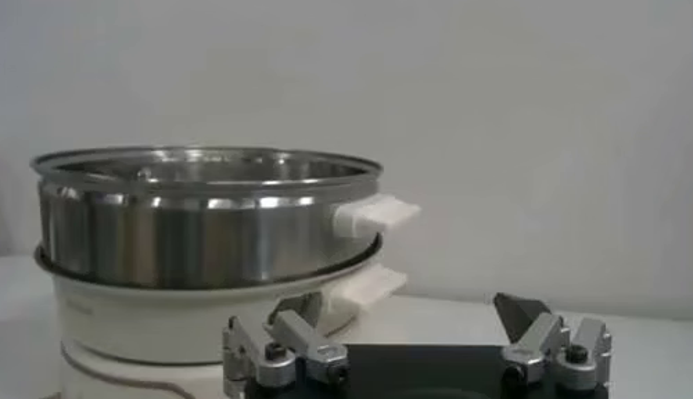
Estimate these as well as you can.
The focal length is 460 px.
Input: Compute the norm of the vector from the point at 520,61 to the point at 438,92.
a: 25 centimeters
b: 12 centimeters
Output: b
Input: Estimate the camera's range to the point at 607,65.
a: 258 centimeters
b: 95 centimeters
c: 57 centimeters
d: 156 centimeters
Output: c
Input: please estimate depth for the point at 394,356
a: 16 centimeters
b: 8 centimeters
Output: a
